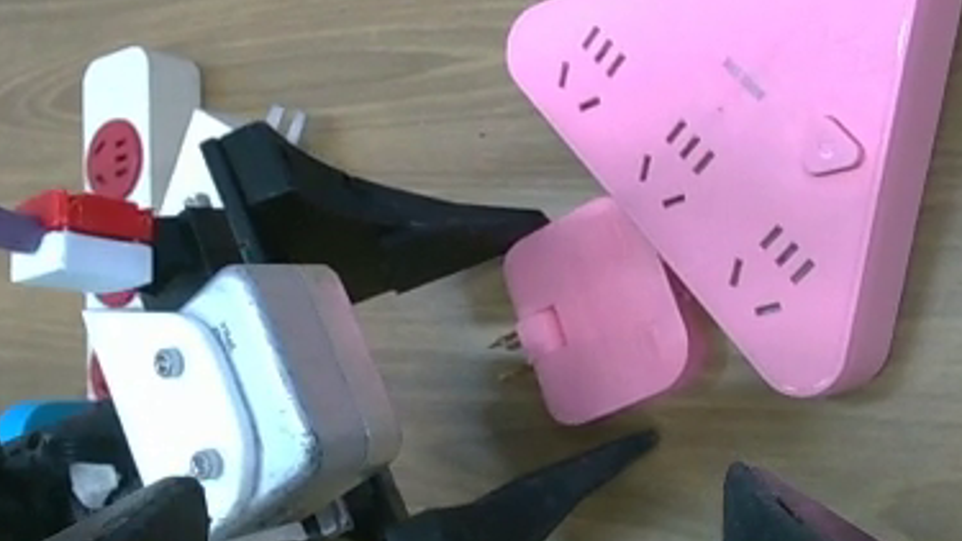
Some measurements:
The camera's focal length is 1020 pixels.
Give the horizontal offset in the image from the fingertips to the pink triangular socket block located at (745, 83).
A. left by 3 inches
B. right by 3 inches
B
What is the depth gap between the gripper fingertips and the pink triangular socket block located at (745, 83), along the approach direction only? Round it.
6 inches
Estimate how far from the lens the pink plug located at (609, 334) is.
A. 7 inches
B. 12 inches
C. 39 inches
D. 22 inches
B
